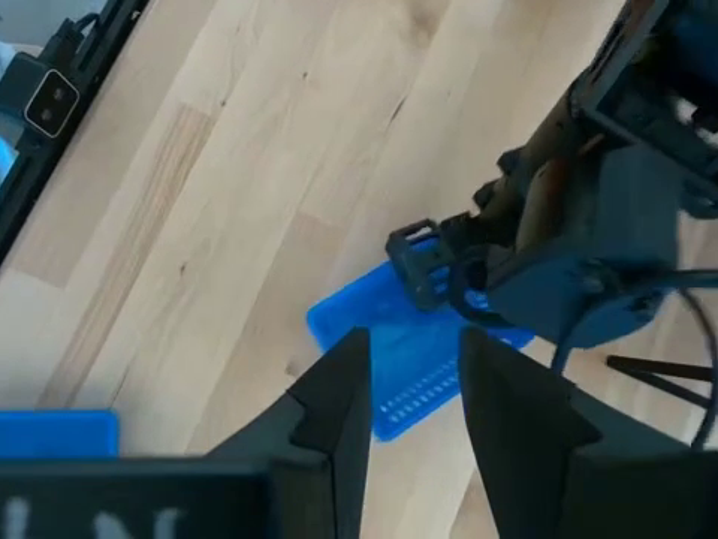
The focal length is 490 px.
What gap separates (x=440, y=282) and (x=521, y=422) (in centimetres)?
23.2

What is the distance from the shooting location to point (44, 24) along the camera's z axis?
410 mm

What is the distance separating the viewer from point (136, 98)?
40.5 cm

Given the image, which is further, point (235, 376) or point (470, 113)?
point (470, 113)

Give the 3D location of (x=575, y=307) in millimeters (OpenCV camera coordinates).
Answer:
(91, 16, 202)

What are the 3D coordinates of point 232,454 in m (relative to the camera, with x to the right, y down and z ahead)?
(-0.015, 0.021, 0.056)

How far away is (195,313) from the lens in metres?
0.397

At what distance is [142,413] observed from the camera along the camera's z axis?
0.384 m

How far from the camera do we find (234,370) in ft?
1.306

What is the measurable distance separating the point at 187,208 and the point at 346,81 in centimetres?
18.1

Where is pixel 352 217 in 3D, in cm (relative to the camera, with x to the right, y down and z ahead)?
(-0.6, -4.6, 42.6)

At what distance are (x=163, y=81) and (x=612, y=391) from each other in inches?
19.54

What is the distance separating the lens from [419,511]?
1.356 ft

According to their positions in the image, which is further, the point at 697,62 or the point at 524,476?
the point at 697,62

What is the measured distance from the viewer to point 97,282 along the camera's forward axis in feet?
1.269

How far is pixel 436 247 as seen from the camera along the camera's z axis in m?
0.298

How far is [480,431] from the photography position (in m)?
0.091

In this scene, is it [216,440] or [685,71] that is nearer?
[685,71]

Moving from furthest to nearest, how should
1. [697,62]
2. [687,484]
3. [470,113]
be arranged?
[470,113] → [697,62] → [687,484]

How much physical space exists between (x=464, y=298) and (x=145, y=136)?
297 mm

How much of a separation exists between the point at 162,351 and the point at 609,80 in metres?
0.358

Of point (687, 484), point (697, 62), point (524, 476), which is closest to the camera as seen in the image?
point (687, 484)

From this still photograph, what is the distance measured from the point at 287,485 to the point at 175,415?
392 millimetres
